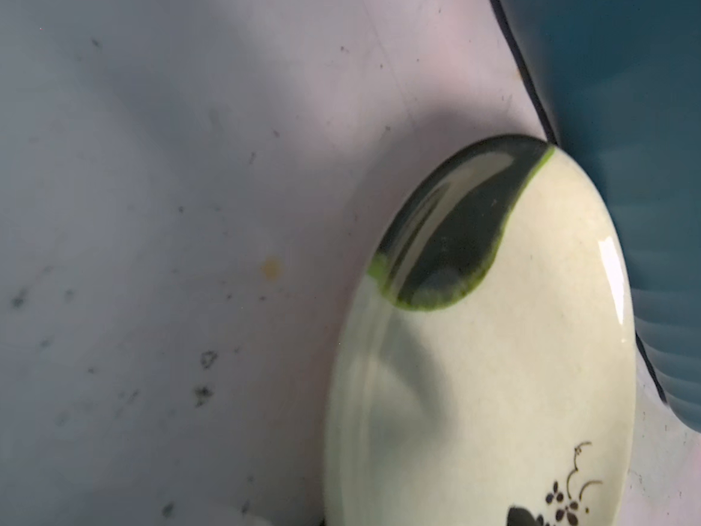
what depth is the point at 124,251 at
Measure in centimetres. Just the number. 7.8
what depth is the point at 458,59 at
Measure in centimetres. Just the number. 12.5
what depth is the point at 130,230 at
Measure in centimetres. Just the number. 7.9
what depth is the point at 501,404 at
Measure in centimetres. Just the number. 12.3
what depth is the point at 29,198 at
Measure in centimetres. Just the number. 7.2
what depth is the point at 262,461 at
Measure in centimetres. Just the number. 8.8
